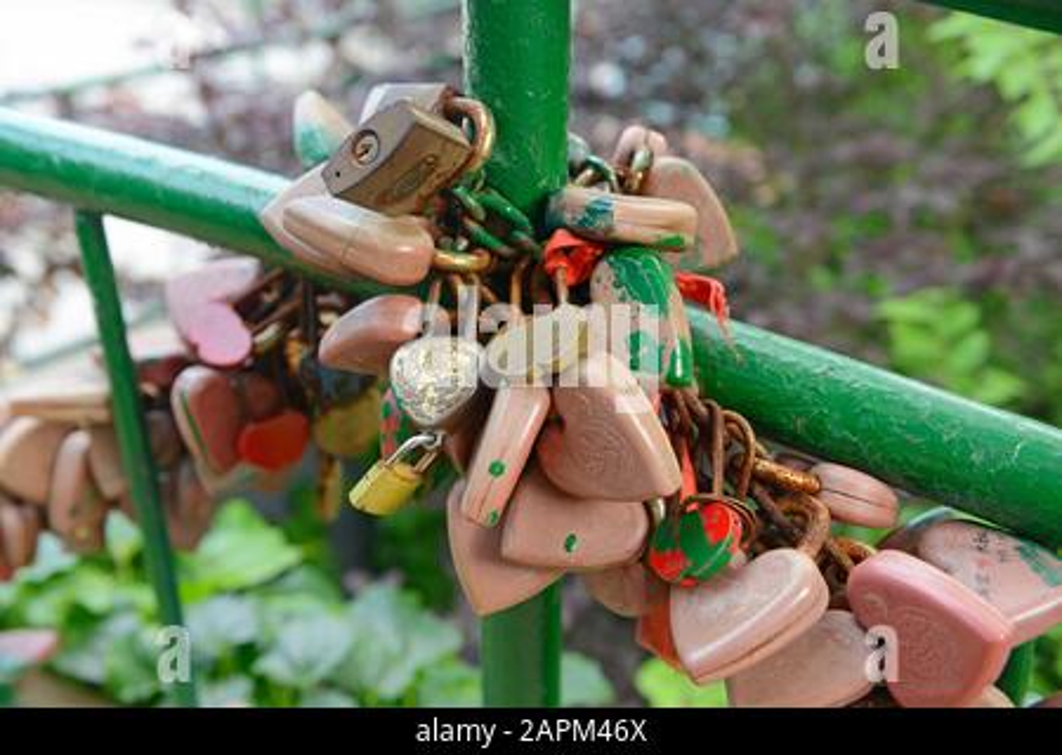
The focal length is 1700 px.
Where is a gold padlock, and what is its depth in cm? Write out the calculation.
Location: (395, 477)
Endpoints: (359, 510), (442, 435)
Apparent size = sqrt((442 - 359)^2 + (510 - 435)^2) = 112 px
Physical size: about 3.4 cm
Distance from the camera = focal length * physical size / apparent size = 1700 * 3.4 / 112 = 51.6 cm
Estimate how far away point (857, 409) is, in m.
0.503
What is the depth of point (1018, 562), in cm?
48.6
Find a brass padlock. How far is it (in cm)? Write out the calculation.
Location: (397, 161)
Endpoints: (326, 182), (466, 138)
Apparent size = sqrt((466 - 326)^2 + (182 - 138)^2) = 147 px
Physical size: about 4.2 cm
Distance from the camera = focal length * physical size / apparent size = 1700 * 4.2 / 147 = 48.6 cm
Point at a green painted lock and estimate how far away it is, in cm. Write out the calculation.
Location: (647, 312)
Endpoints: (617, 251), (685, 385)
Apparent size = sqrt((685 - 617)^2 + (385 - 251)^2) = 150 px
Physical size: about 4.4 cm
Distance from the camera = focal length * physical size / apparent size = 1700 * 4.4 / 150 = 49.9 cm
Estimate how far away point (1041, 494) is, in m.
0.478
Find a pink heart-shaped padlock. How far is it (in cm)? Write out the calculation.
Location: (931, 631)
Endpoints: (862, 562), (985, 685)
Apparent size = sqrt((985 - 862)^2 + (685 - 562)^2) = 174 px
Physical size: about 4.8 cm
Distance from the camera = focal length * physical size / apparent size = 1700 * 4.8 / 174 = 46.9 cm
